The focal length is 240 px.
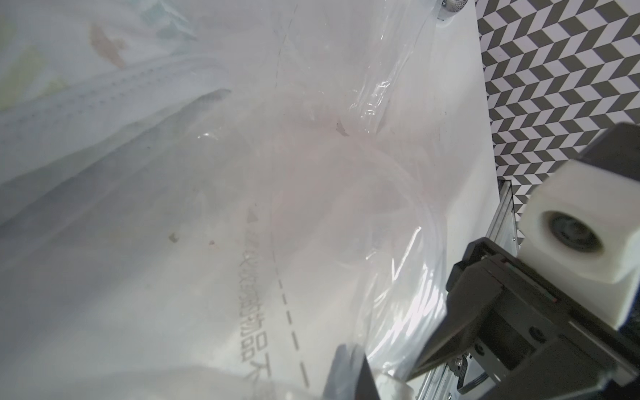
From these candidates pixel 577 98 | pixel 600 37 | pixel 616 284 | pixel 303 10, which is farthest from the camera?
pixel 577 98

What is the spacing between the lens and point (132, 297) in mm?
116

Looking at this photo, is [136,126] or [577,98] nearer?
[136,126]

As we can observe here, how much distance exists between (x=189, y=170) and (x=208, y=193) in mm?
14

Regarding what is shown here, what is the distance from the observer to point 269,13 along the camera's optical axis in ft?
0.541

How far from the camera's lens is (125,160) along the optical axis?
0.111 m

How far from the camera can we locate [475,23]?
0.433 metres

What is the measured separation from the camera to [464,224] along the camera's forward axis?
424mm

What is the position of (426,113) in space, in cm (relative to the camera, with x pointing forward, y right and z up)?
(32.3, 14.2, 10.7)

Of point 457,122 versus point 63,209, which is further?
point 457,122

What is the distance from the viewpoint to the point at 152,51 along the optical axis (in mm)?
117

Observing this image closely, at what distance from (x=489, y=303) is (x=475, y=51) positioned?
1.570 ft

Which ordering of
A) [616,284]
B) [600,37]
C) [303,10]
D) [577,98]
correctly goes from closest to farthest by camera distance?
1. [616,284]
2. [303,10]
3. [600,37]
4. [577,98]

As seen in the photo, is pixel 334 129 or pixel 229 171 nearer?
pixel 229 171

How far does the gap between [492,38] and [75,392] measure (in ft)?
2.112

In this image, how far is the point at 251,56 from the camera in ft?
0.513

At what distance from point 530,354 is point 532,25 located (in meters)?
0.512

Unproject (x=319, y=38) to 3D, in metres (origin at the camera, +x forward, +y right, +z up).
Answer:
(0.196, 0.000, 0.119)

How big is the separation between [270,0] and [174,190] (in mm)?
131

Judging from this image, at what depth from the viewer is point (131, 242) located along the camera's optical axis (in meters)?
0.115

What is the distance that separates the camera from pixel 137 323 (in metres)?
0.118

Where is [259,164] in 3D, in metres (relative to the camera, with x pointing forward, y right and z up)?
(0.161, -0.039, 0.021)

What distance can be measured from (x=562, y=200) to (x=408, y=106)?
230mm
